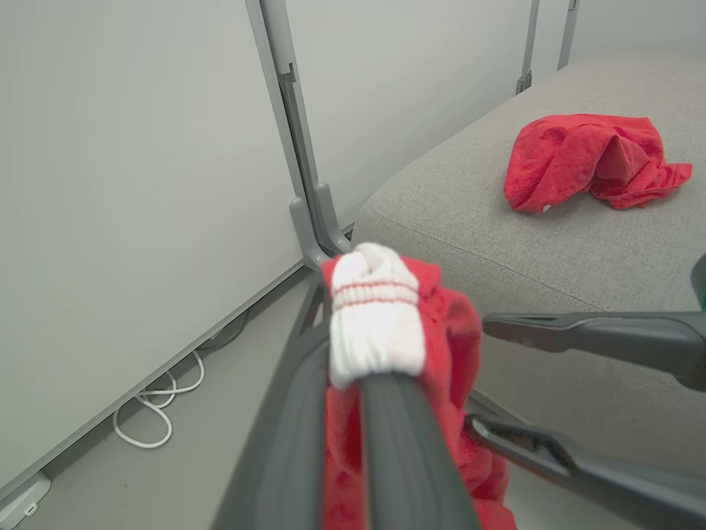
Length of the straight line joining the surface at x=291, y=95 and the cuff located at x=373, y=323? 71 cm.
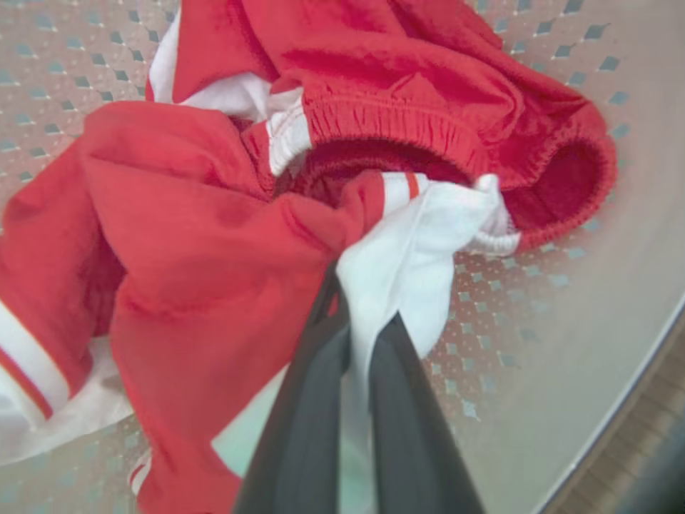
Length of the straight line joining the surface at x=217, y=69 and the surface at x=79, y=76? 6 cm.
